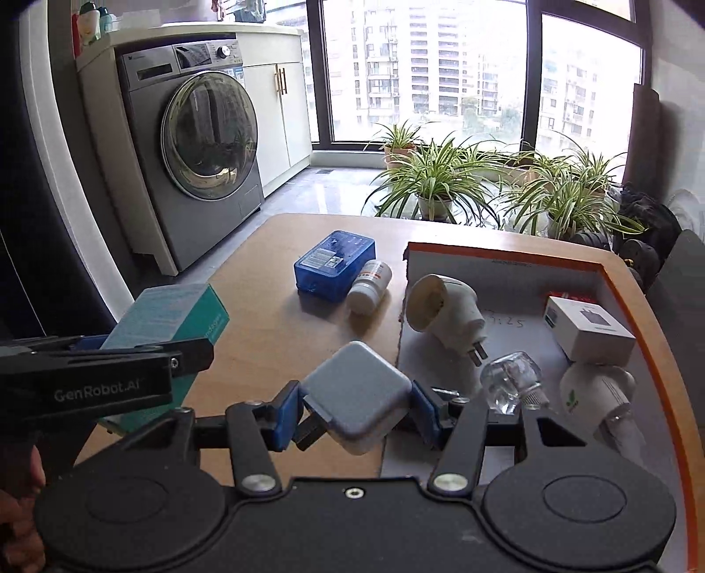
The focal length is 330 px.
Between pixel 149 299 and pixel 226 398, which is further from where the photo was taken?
pixel 226 398

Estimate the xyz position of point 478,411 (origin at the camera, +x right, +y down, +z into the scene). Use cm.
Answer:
(3.5, 2.9, 8.6)

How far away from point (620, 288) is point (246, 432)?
0.460 metres

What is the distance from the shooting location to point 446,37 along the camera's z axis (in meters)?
1.229

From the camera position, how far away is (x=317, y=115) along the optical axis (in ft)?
5.642

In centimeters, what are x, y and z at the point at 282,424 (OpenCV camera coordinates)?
(-2.3, 3.7, 10.0)

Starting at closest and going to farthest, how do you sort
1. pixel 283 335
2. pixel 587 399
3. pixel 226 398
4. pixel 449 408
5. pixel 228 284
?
pixel 449 408
pixel 587 399
pixel 226 398
pixel 283 335
pixel 228 284

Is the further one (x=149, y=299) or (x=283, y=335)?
(x=283, y=335)

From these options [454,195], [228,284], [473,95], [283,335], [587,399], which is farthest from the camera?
[473,95]

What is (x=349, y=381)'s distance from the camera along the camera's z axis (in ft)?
0.424

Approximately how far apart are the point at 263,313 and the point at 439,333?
18.2 cm

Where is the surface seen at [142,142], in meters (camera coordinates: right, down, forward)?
(-0.629, -0.496, 0.733)

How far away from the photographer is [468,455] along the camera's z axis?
0.215 ft

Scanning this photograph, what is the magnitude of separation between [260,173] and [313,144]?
2.085ft

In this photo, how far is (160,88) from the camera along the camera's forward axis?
70.0 centimetres

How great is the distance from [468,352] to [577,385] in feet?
0.317

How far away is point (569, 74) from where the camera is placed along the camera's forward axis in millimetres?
1104

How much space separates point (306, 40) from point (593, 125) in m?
1.676

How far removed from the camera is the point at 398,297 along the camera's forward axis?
340mm

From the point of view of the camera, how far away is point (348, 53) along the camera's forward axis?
56.62 inches

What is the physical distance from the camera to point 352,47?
1.407 m

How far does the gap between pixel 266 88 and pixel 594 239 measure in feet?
4.825

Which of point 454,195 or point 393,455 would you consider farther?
point 454,195
